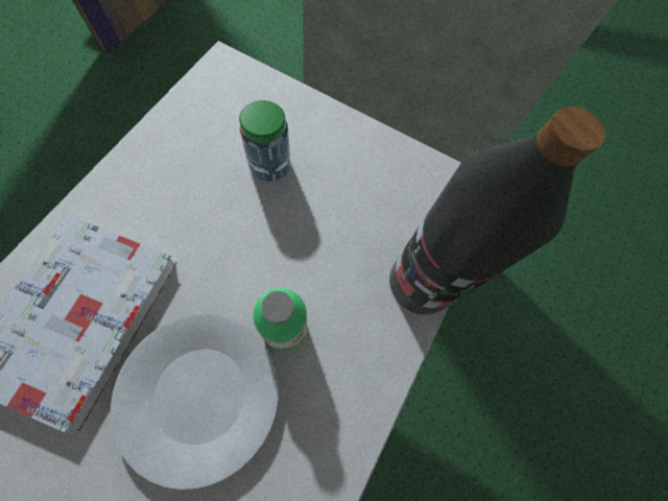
In this image, the depth of the plate at pixel 194,401 is roughly forty-three centimetres.
A string stretched from the plate at pixel 194,401 to the jar at pixel 265,140 would measure thirty-one centimetres.
The estimated distance from the book at pixel 75,320 to the surface at 169,2 is one hundred fifty-nine centimetres.
Relative to the camera, the jar at pixel 265,140 sits at a depth of forty-five centimetres.
The camera sees the surface at 459,40 at a depth of seventy-two centimetres.
In this image, the depth of the book at pixel 75,320 is roughly forty-three centimetres.
